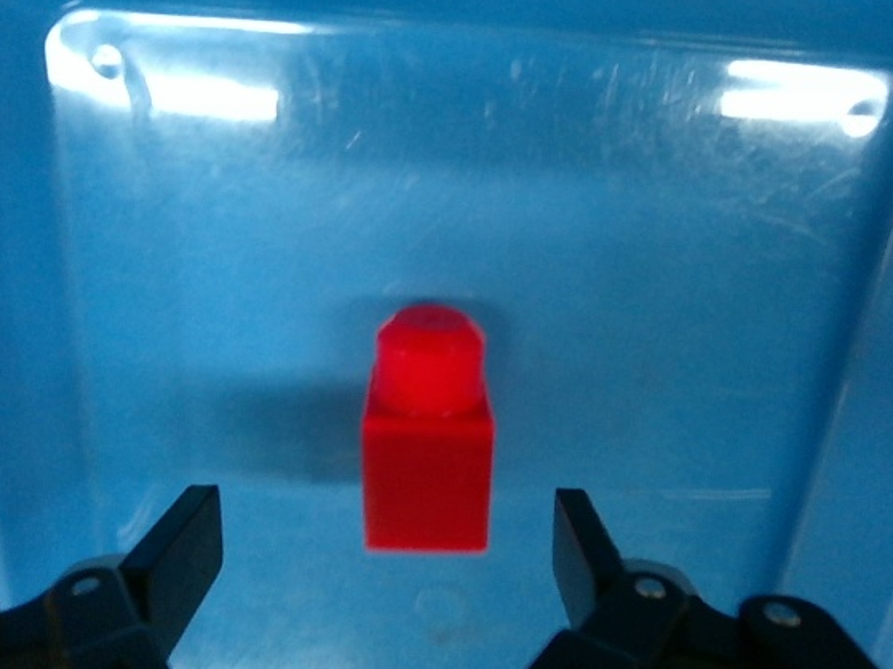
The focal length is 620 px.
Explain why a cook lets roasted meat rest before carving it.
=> Resting helps the meat hold on to its juices, so less liquid runs out when it is sliced.
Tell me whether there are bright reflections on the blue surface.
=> Yes, there are.
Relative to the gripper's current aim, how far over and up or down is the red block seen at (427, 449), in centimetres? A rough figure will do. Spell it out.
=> Right: one centimetre and up: three centimetres.
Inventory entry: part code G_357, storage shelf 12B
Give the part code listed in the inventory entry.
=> The part code is G_357.
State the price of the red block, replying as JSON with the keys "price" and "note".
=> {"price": null, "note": "The price can't be told from the photo."}
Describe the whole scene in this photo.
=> A red toy block with a rounded knob on one end sits inside a shiny blue plastic tray. Two black gripper fingers reach in from the lower left and lower right. Bright light reflects off the tray near its top corners.
